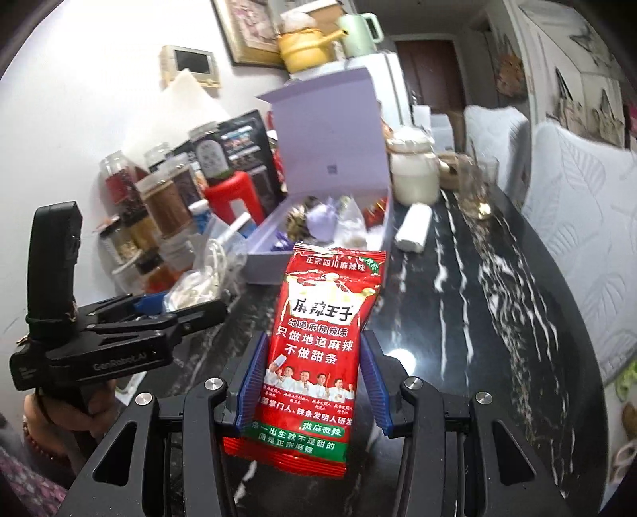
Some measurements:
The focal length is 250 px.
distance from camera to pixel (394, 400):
0.068 meters
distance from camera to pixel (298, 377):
0.102 meters
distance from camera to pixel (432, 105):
2.790 meters
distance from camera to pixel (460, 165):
0.354 meters
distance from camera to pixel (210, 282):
0.170 meters
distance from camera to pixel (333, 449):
0.082 meters
